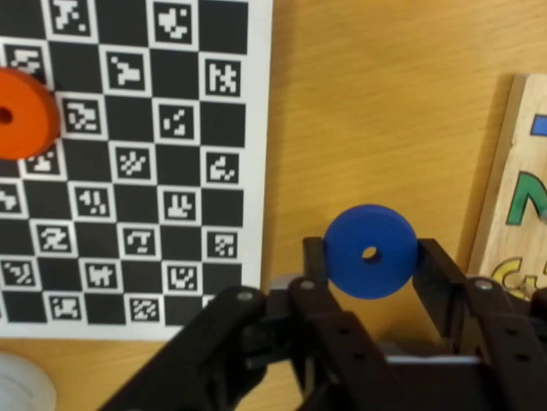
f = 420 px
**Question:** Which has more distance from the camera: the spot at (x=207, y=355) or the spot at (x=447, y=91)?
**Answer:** the spot at (x=447, y=91)

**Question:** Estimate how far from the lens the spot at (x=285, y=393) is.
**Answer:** around 25.1 centimetres

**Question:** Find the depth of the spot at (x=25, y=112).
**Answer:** around 17.5 centimetres

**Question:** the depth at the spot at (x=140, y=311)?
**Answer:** around 22.4 centimetres

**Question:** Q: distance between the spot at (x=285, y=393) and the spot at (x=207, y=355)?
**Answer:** around 17.7 centimetres

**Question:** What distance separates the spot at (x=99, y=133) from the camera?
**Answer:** around 18.8 centimetres

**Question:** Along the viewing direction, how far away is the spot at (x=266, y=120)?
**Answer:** around 18.6 centimetres

